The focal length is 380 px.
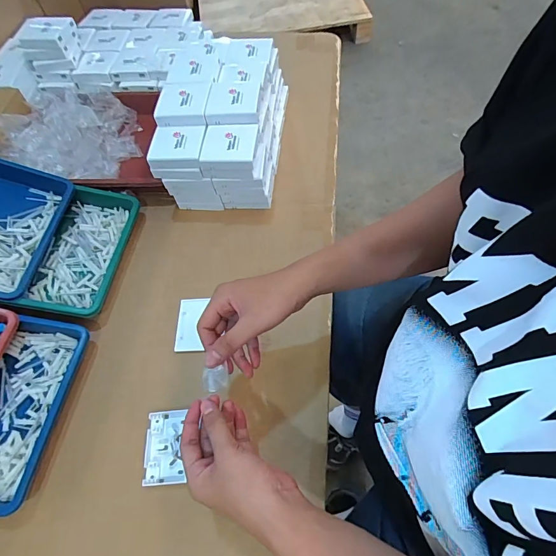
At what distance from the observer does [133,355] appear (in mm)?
559

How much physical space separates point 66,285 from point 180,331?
206 millimetres

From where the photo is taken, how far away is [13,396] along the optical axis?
0.52 meters

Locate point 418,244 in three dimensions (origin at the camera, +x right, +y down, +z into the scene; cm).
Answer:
(15.2, -3.6, 40.7)

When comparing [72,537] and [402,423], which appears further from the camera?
[72,537]

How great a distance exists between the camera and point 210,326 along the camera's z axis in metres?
0.42

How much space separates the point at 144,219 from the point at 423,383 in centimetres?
56.3

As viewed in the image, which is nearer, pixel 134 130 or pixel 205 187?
pixel 205 187

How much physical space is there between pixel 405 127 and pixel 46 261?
1730mm

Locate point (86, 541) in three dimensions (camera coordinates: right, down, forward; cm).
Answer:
(-22.7, 31.2, 44.5)

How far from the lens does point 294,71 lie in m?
0.93

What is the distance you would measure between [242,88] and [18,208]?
44.7cm

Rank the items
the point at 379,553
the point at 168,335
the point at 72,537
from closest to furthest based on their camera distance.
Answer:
the point at 379,553, the point at 72,537, the point at 168,335

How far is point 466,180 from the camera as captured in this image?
278 millimetres

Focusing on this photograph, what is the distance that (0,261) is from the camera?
0.57 m

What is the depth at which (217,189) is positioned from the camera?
64.2cm

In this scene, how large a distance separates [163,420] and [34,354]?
8.63 inches

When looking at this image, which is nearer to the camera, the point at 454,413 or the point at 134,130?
the point at 454,413

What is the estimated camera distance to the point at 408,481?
0.34 metres

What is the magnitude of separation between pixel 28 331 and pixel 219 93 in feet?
1.56

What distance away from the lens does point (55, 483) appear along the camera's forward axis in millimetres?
475

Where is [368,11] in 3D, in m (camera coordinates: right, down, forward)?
(0.527, -1.552, 2.187)

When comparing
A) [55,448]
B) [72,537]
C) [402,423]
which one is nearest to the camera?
[402,423]
